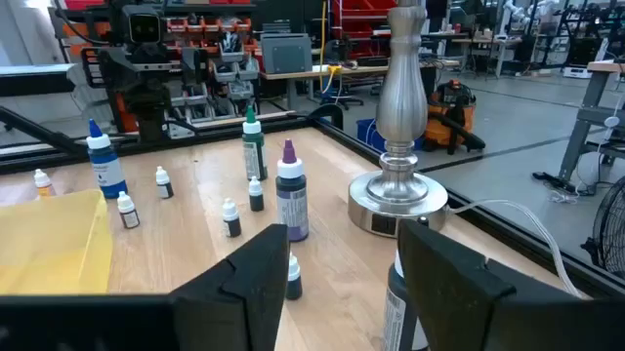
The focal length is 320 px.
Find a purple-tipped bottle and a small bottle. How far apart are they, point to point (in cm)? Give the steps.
Purple-tipped bottle: pixel (291, 178), depth ≈ 33.9 cm
Small bottle: pixel (129, 214), depth ≈ 40.0 cm
Difference across the image ≈ 21.8 cm
Depth difference = 40.0 - 33.9 = 6.1 cm
Distance = √(difference across the image² + depth difference²) = √(21.8² + 6.1²) = 22.6 cm
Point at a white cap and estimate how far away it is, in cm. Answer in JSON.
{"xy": [42, 179], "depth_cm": 46.8}
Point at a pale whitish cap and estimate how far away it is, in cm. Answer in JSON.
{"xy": [230, 214], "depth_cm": 37.1}
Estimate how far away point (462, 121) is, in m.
2.738
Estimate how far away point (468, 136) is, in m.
2.649
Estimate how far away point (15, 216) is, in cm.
33.5
